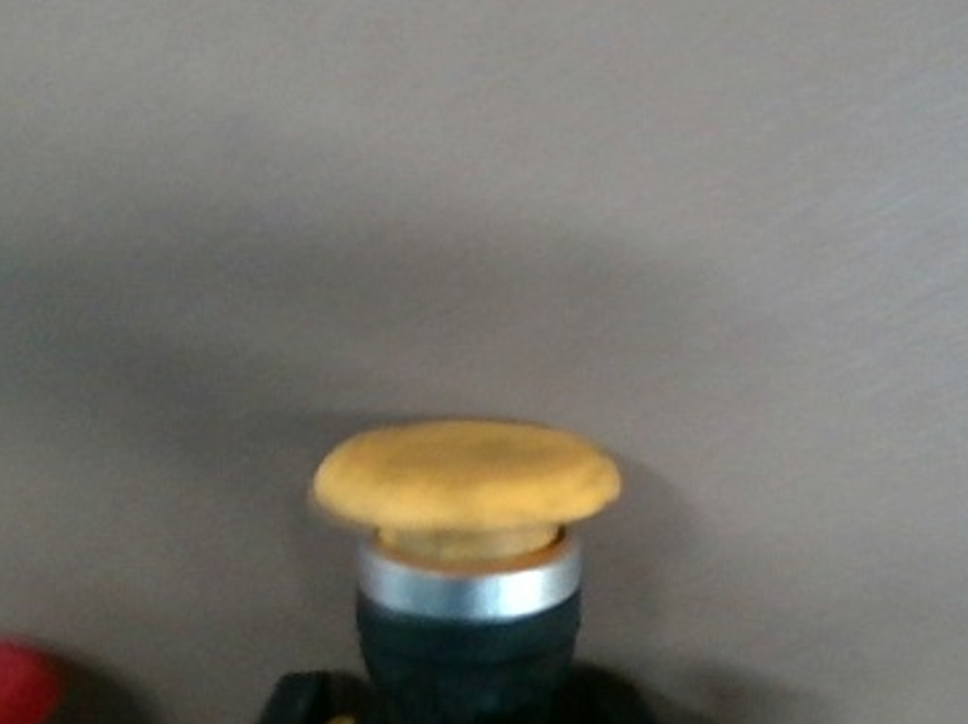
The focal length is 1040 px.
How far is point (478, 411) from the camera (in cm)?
15.2
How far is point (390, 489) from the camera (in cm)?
13.1
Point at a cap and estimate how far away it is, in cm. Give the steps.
Position in the image: (467, 478)
Opposite edges: (312, 492), (620, 492)
Size in pixels = 620 - 312 = 308 px
Real size ≈ 4.1 cm
Depth = focal length × real size / size in pixels = 1040 × 4.1 / 308 = 13.8 cm
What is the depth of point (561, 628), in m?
0.132
